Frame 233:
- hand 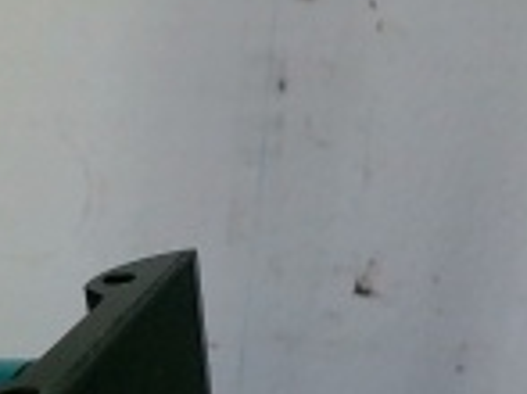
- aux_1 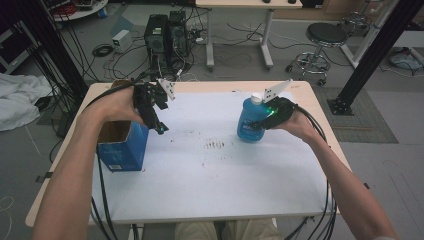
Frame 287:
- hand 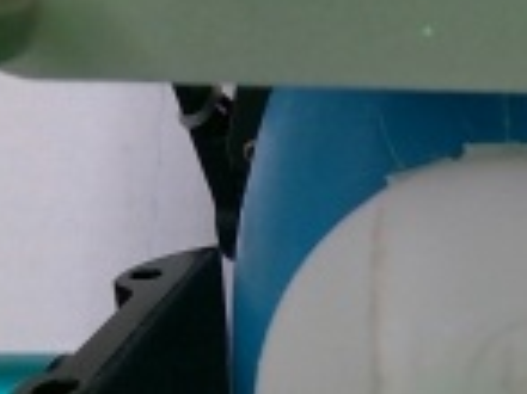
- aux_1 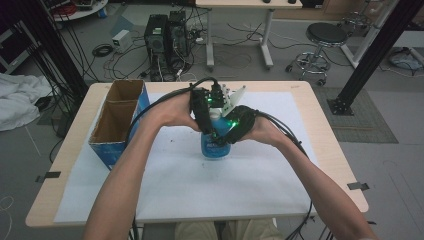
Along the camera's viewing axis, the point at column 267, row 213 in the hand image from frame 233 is 27.7 centimeters out.
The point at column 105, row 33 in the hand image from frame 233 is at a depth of 30.0 centimeters.
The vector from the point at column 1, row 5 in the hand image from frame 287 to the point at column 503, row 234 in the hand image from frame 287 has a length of 4.4 centimeters.
